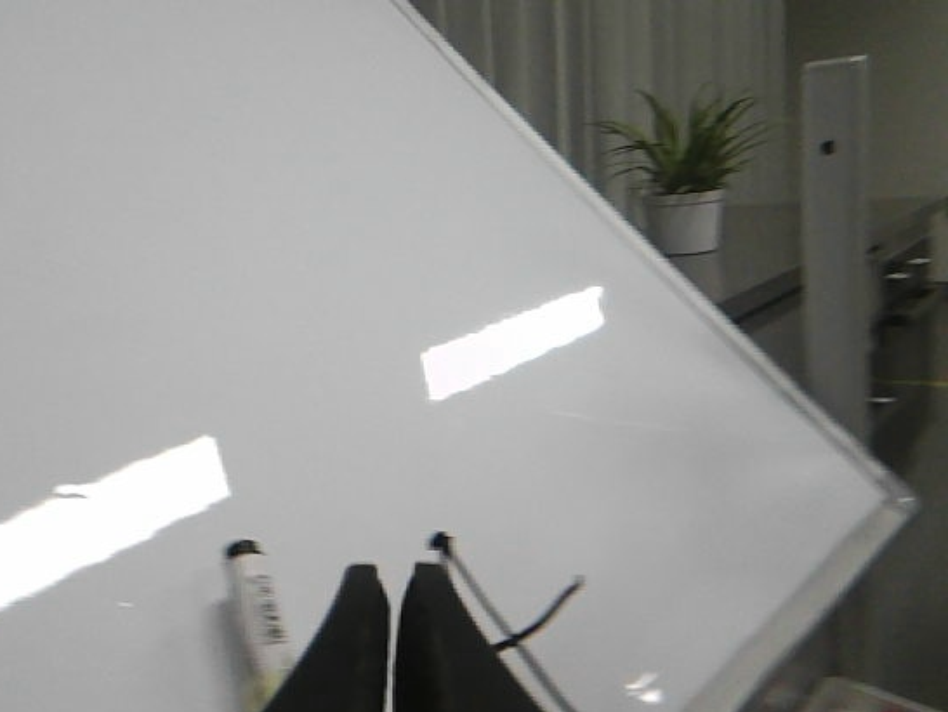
Question: What is the longest dimension of the white post at 836,228?
Answer: 0.25 meters.

Question: Please compute the straight-line distance between the potted plant at 686,174 and the white post at 836,228.
Answer: 1.39 meters.

